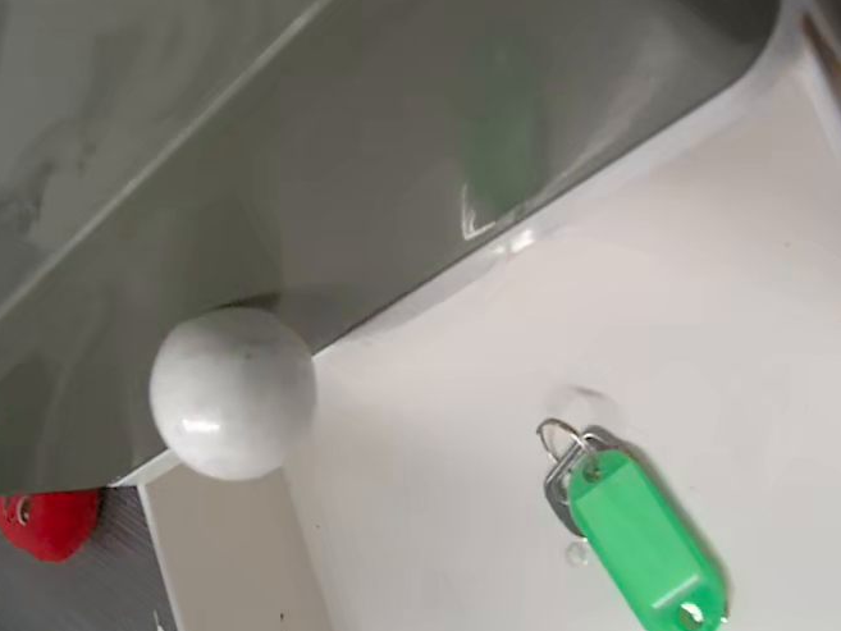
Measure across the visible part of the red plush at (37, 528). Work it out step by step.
Real size ≈ 5.3 cm
Opposite edges: (1, 531), (98, 525)
Size in the image = sqrt((98 - 1)^2 + (531 - 525)^2) = 97 px
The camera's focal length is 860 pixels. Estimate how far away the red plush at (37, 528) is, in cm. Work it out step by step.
Depth = focal length * real size / size in the image = 860 * 5.3 / 97 = 47.0 cm
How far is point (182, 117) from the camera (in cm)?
10.2
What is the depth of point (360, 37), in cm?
9.2
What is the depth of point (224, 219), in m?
0.117
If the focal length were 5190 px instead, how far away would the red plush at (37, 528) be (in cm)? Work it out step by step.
Depth = focal length * real size / size in the image = 5190 * 5.3 / 97 = 283.6 cm
